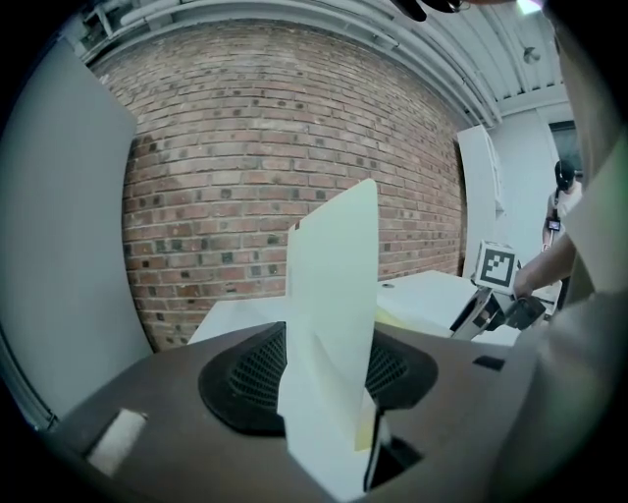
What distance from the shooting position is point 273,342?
0.252 ft

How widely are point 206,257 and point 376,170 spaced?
0.839m

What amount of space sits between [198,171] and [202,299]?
1.606 ft

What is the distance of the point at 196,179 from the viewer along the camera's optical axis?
1.422 feet

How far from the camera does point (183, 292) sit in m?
0.459

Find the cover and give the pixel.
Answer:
(333, 294)

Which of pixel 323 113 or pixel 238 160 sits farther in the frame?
pixel 323 113

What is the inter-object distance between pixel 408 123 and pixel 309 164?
80.6 cm

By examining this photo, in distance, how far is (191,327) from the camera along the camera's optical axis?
1.562 feet

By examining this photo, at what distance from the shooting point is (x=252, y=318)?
0.416 meters

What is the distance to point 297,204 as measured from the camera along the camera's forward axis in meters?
0.563

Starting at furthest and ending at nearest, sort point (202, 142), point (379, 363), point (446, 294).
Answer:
point (446, 294) → point (202, 142) → point (379, 363)

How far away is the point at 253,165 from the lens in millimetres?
492

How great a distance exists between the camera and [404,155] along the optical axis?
0.706 m

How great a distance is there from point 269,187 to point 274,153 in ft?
0.454

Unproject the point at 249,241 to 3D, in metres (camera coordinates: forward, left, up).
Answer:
(0.525, 0.245, 0.031)

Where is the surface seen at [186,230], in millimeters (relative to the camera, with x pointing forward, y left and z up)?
(446, 475, 70)

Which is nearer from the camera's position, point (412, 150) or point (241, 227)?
point (241, 227)
